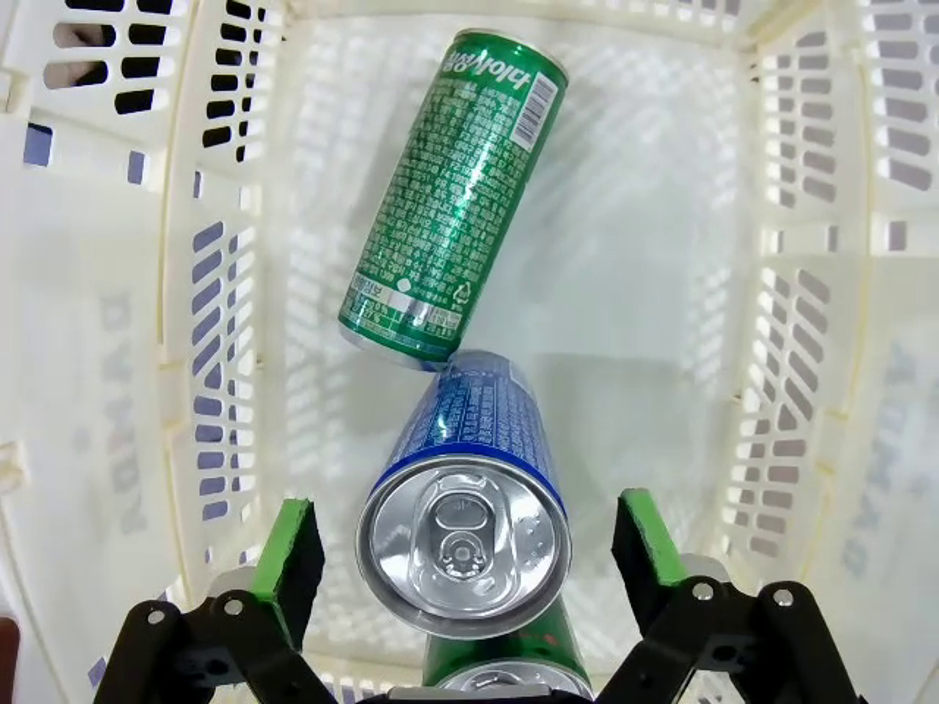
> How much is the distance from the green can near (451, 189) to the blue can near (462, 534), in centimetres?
12.2 cm
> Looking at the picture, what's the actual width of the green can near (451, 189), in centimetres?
4.8 cm
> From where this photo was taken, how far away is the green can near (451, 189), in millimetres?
186 mm
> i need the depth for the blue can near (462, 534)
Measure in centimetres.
12.0 cm
